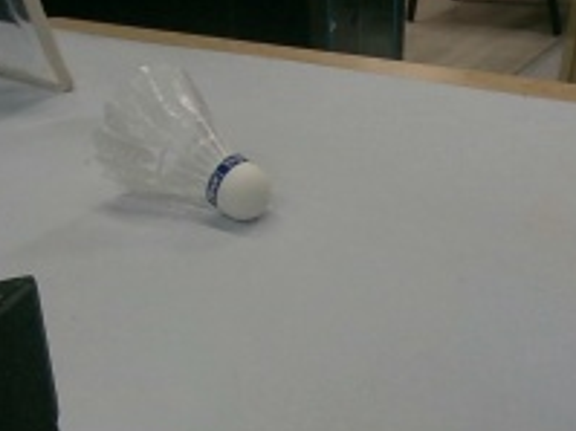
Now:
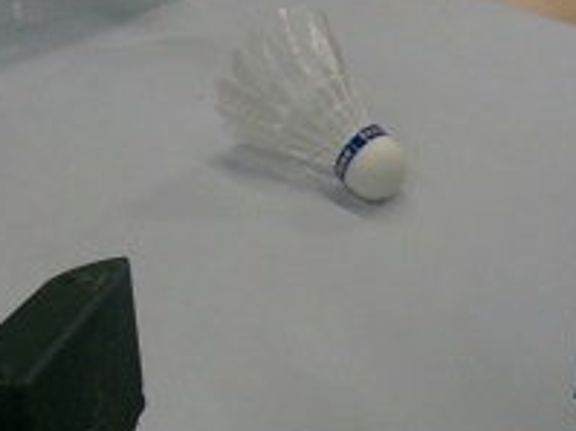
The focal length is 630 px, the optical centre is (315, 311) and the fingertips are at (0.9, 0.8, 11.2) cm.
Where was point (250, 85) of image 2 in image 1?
[122, 132]
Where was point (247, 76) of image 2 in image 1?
[119, 125]
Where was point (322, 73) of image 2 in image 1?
[186, 116]
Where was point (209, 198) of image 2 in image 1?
[96, 235]
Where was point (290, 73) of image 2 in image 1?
[157, 118]
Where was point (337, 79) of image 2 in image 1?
[200, 120]
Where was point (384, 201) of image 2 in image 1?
[256, 221]
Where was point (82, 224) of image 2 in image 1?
out of view
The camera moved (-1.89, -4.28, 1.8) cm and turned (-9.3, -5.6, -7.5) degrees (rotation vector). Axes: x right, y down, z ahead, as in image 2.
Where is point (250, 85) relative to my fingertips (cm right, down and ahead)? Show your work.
In image 1: (122, 132)
Lens distortion: small
With the camera's turn undone = (122, 132) rotated by (9.3, 5.6, 7.5) degrees = (210, 0)
Disparity in y = 0 − 85 = -85 px
Pixels from centre = 0 − 311 = -311 px
Depth = (focal length × move down − pixels from centre × move ahead) ÷ disparity = (630 × (-4.28) − (-311) × 1.8) ÷ (-85) = (-2696.4 − (-559.8)) ÷ (-85) = -2136.6 ÷ (-85) = 25.1 cm
Right of the camera = (x − centre x) × depth ÷ focal length = (250 − 315) × 25.1 ÷ 630 = -2.6 cm
Down from the camera = (y − centre y) × depth ÷ focal length = (85 − 311) × 25.1 ÷ 630 = -9.0 cm
Offset = (right, down, depth) − fingertips = (-2.6, -9.0, 25.1) − (0.9, 0.8, 11.2) = (-3.5, -9.8, 13.9) cm
Would closing now pinch that exact spot? no
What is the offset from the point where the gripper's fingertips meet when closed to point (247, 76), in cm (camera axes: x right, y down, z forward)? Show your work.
In image 1: (119, 125)
Lens distortion: small
With the camera's turn undone = (119, 125) rotated by (9.3, 5.6, 7.5) degrees = (208, -8)
Disparity in y = -8 − 76 = -84 px
Pixels from centre = -8 − 311 = -319 px
Depth = (focal length × move down − pixels from centre × move ahead) ÷ disparity = (630 × (-4.28) − (-319) × 1.8) ÷ (-84) = (-2696.4 − (-574.2)) ÷ (-84) = -2122.2 ÷ (-84) = 25.3 cm
Right of the camera = (x − centre x) × depth ÷ focal length = (247 − 315) × 25.3 ÷ 630 = -2.7 cm
Down from the camera = (y − centre y) × depth ÷ focal length = (76 − 311) × 25.3 ÷ 630 = -9.4 cm
Offset = (right, down, depth) − fingertips = (-2.7, -9.4, 25.3) − (0.9, 0.8, 11.2) = (-3.6, -10.2, 14.1) cm
Would closing now pinch that exact spot? no
